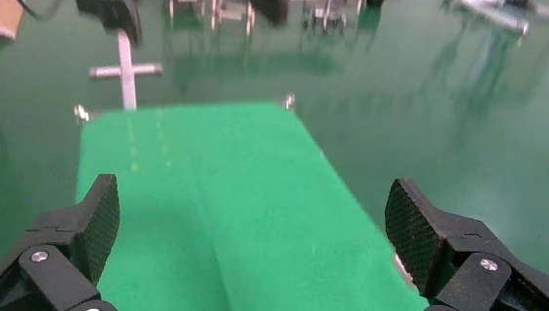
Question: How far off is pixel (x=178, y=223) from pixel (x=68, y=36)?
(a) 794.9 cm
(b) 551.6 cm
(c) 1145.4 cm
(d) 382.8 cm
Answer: (d)

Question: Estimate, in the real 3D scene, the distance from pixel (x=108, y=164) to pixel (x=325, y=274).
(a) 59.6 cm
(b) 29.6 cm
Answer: (a)

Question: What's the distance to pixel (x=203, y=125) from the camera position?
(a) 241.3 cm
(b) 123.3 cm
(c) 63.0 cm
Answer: (b)

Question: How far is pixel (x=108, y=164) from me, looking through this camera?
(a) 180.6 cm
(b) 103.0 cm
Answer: (b)

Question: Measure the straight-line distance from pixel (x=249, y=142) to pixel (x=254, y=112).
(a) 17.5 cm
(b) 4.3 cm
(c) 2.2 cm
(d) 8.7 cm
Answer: (a)

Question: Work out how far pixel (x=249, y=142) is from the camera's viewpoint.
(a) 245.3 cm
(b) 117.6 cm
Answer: (b)

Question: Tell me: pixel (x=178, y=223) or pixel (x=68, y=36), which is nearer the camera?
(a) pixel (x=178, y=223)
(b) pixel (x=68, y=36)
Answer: (a)

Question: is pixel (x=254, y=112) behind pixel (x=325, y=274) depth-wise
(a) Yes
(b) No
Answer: (a)

